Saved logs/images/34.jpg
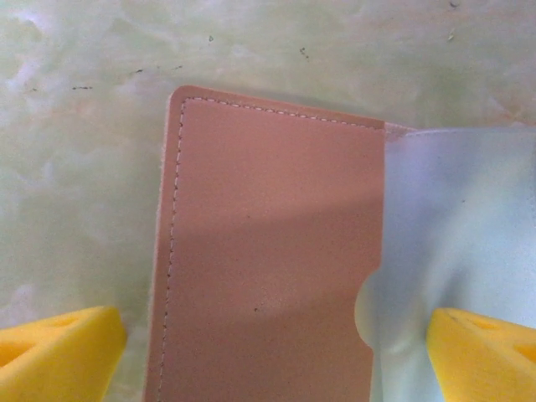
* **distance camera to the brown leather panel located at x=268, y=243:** 3.5 inches
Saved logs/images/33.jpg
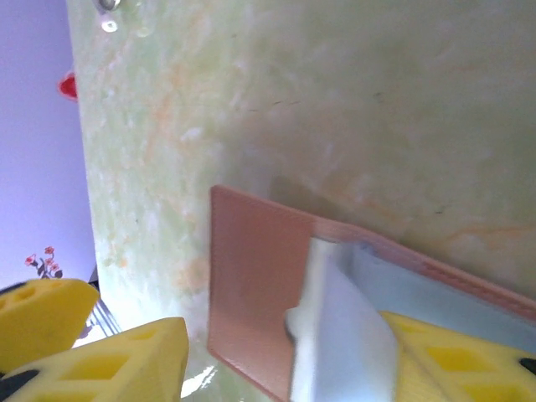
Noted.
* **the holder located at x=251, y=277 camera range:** 6.1 inches
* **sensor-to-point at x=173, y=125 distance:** 9.0 inches
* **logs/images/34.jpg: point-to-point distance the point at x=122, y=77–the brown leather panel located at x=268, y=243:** 2.6 inches
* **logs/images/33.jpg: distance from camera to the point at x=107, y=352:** 2.8 inches
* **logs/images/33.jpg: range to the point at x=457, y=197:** 3.8 inches
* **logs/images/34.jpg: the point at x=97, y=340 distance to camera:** 3.3 inches
